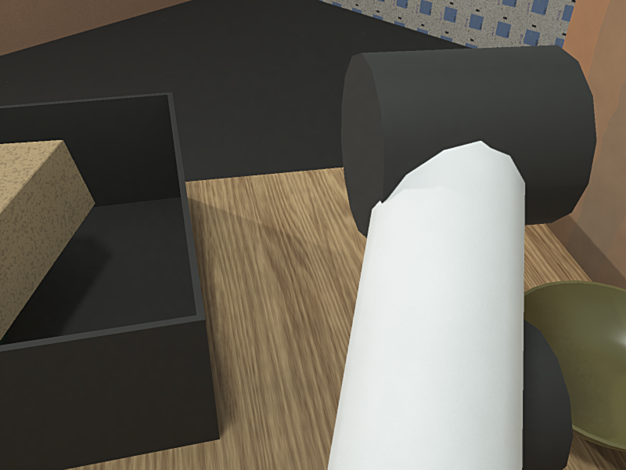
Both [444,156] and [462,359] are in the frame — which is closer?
[462,359]

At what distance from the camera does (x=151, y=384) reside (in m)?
0.376

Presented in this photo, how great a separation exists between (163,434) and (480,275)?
0.896ft

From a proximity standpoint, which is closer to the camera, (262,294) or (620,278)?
(262,294)

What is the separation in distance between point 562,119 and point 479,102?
3.7 centimetres

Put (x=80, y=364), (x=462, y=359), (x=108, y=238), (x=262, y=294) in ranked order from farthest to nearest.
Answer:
(x=108, y=238)
(x=262, y=294)
(x=80, y=364)
(x=462, y=359)

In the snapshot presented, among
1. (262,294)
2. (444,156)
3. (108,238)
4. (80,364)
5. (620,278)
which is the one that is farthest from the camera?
(620,278)

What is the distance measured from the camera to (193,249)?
40.1cm

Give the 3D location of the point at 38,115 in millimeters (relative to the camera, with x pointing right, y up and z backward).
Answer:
(-249, 108, -558)

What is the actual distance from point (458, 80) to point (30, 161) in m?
0.326

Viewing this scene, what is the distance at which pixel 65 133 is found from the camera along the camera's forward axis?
57.4 cm

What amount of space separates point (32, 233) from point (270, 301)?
199 millimetres

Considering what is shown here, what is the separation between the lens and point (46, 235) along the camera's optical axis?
0.444 meters

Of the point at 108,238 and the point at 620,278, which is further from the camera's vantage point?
the point at 620,278

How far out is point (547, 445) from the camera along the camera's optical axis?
11.79 inches

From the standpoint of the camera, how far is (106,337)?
34.3cm

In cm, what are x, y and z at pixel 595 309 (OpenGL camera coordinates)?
(23.3, -6.2, -50.6)

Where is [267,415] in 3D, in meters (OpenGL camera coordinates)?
(-0.033, -0.130, -0.444)

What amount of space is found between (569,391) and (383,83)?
32.1cm

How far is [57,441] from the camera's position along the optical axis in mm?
388

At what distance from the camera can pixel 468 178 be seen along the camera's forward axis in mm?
244

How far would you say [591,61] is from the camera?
636 mm

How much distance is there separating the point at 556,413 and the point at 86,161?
1.570ft
